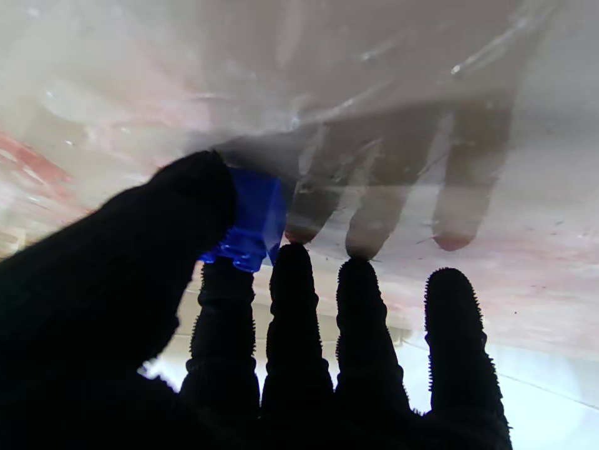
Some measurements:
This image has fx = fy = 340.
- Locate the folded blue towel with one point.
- The camera can't see the folded blue towel from here.
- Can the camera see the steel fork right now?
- no
